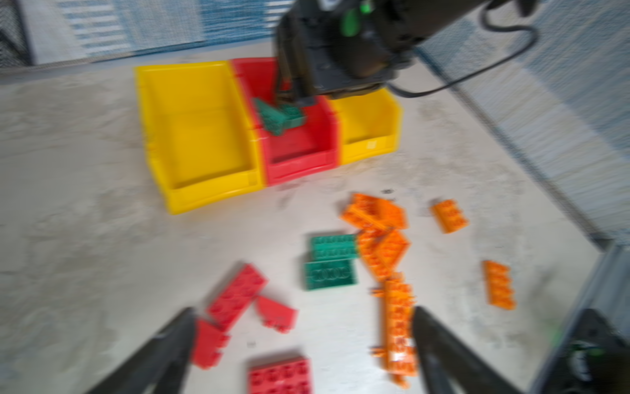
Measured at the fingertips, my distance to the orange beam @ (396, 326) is 240 millimetres.
